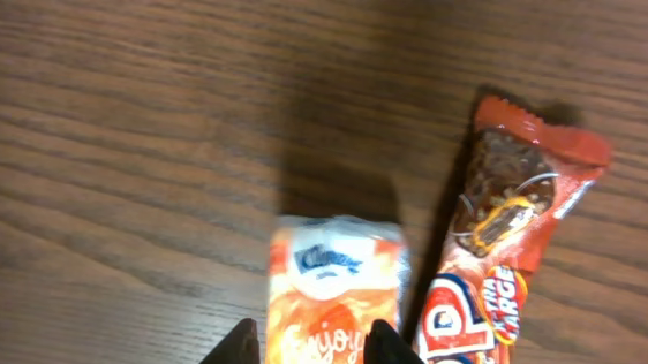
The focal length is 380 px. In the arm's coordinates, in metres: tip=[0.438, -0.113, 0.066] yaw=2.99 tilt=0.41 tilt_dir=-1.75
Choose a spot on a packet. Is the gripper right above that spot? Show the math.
Packet: pixel (338, 271)
Going straight down, the gripper lands at: (305, 297)
Offset right in the picture ≈ 0.012 m
Offset up in the picture ≈ 0.009 m
Picture right, in the arm's axes = (cos(yaw), sin(yaw)) = (cos(2.99), sin(2.99)) = (-0.989, 0.151)
Picture up, in the arm's axes = (-sin(yaw), cos(yaw)) = (-0.151, -0.989)
Move = offset right × picture right + offset up × picture up = 0.012 × (-0.989, 0.151) + 0.009 × (-0.151, -0.989) = (-0.013, -0.007) m
Goal = tip + move = (0.438, -0.113) + (-0.013, -0.007) = (0.425, -0.120) m
Length of the move = √((-0.013)² + (-0.007)²) = 0.015 m
Lined up (within 0.02 m)? 0.015 < 0.02, so yes
